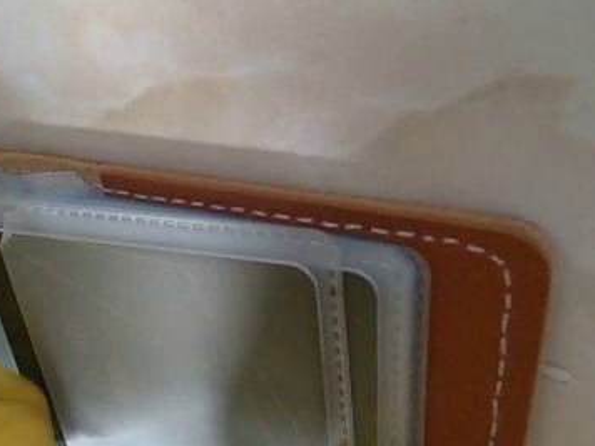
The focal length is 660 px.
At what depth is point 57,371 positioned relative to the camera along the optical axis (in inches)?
3.89

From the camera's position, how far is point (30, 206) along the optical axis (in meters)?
0.088

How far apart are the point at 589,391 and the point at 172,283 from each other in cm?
5.0

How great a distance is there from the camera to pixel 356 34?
2.70 inches

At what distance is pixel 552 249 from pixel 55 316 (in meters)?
0.067

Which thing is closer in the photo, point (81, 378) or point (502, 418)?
point (502, 418)

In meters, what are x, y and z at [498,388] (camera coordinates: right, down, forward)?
(0.022, 0.018, 0.074)

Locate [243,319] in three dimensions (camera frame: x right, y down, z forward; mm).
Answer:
(-7, 12, 81)

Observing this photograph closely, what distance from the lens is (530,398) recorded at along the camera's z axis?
0.073 m

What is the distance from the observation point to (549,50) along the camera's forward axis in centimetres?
6.1

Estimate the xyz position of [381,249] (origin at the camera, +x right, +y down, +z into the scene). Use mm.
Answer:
(9, 3, 72)

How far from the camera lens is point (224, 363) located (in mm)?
85

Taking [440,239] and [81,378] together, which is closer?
[440,239]

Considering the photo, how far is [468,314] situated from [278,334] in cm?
2.3

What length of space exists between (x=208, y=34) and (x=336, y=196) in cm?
2.4

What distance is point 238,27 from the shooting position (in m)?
0.074

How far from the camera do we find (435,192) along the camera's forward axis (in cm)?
7.2

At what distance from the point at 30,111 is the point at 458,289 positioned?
0.215 feet

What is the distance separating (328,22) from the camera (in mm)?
70
